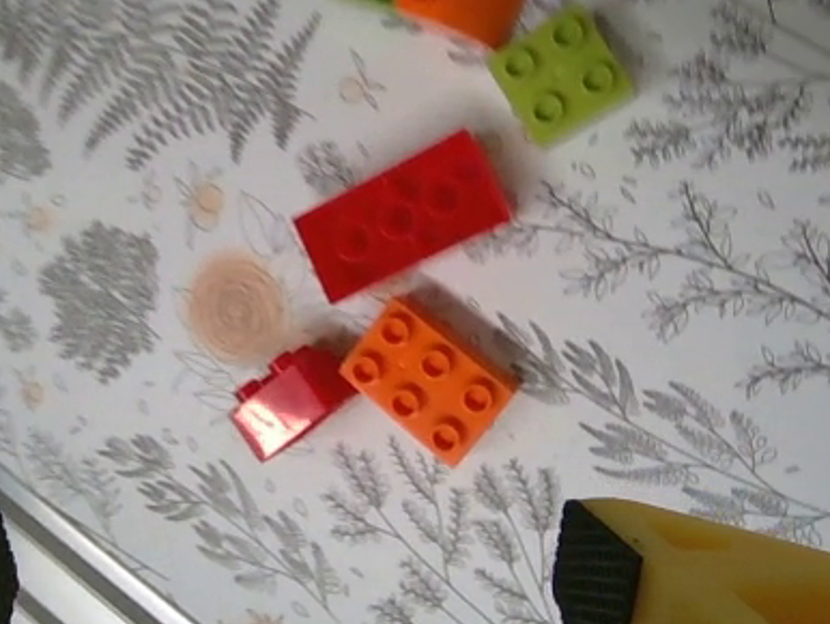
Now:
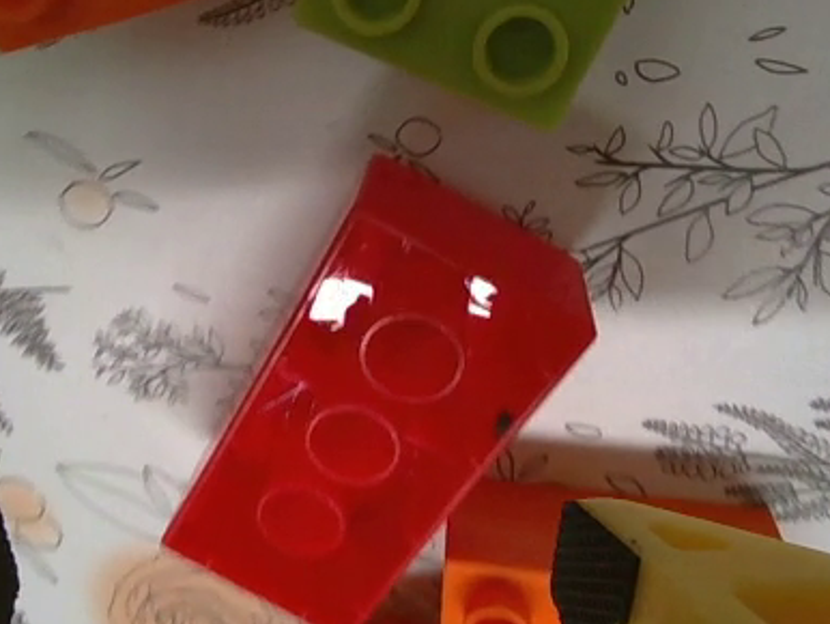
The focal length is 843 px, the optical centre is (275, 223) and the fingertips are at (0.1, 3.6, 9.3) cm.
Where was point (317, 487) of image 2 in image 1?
[369, 230]
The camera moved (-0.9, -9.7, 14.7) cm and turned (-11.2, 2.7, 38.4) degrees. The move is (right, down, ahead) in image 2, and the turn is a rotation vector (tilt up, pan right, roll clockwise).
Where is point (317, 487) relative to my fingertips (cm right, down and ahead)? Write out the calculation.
In image 1: (369, 230)
Lens distortion: small
Without the rotation = (369, 230) rotated by (11.2, -2.7, -38.4) degrees = (263, 27)
Shift in y = 27 - 487 = -460 px
Pixels from centre = 27 - 223 = -196 px
Depth = (focal length × move down - pixels from centre × move ahead) / shift = (843 × (-9.7) - (-196) × 14.7) / (-460) = (-8177.1 - (-2881.2)) / (-460) = -5295.9 / (-460) = 11.5 cm
Right of the camera = (x - centre x) × depth / focal length = (317 - 275) × 11.5 / 843 = 0.6 cm
Down from the camera = (y - centre y) × depth / focal length = (487 - 223) × 11.5 / 843 = 3.6 cm
Offset = (right, down, depth) - fingertips = (0.6, 3.6, 11.5) - (0.1, 3.6, 9.3) = (0.5, 0.0, 2.2) cm
Between the fingers? no
